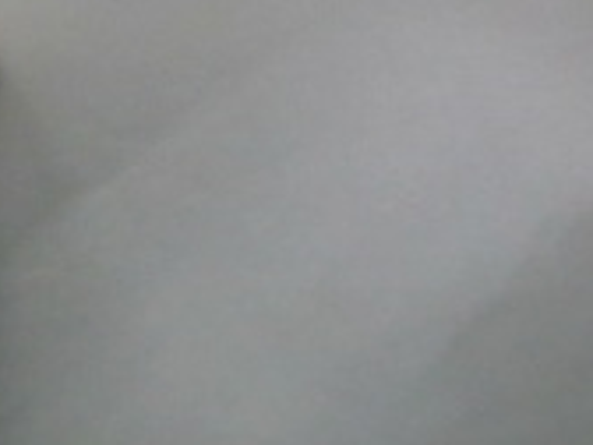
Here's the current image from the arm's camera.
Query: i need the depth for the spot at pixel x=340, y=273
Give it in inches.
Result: 3.6
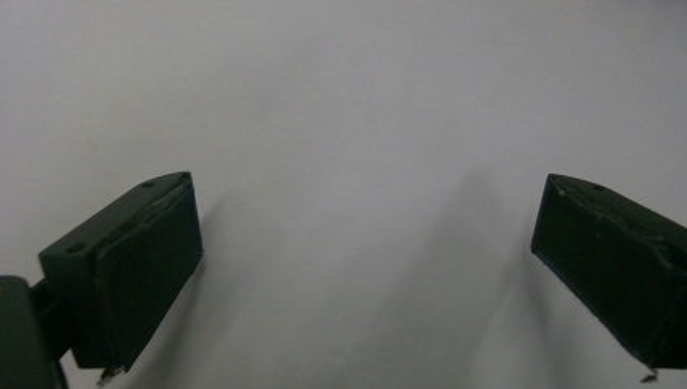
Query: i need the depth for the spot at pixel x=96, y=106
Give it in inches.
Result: 5.3
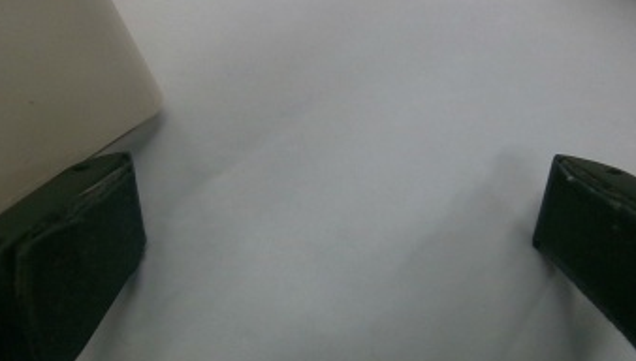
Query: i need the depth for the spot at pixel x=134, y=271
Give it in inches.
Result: 3.4
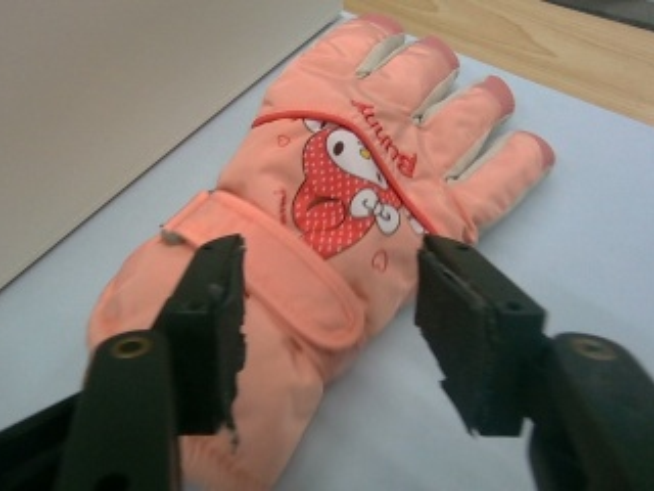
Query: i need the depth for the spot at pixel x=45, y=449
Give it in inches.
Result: 2.3
